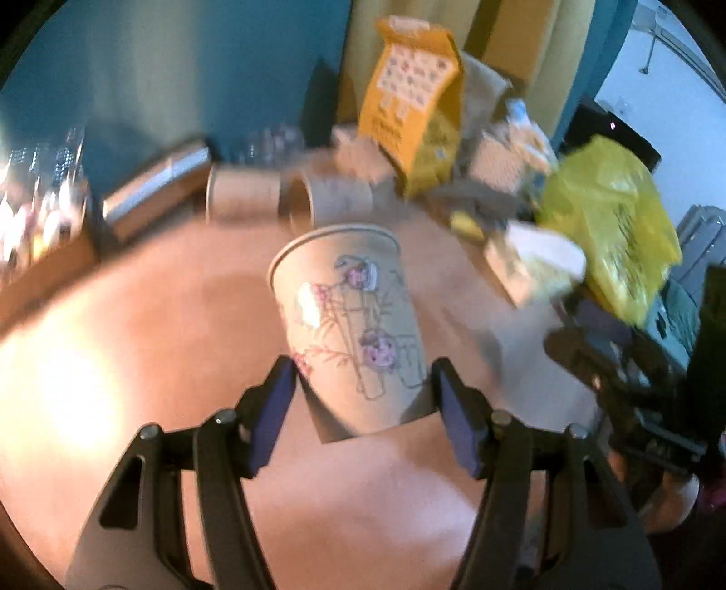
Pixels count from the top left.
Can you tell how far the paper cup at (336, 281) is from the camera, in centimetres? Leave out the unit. 11.0
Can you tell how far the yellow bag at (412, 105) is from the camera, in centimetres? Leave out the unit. 29.5
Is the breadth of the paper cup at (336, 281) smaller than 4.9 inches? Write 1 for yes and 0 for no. 1
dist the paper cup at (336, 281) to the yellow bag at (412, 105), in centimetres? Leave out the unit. 31.1
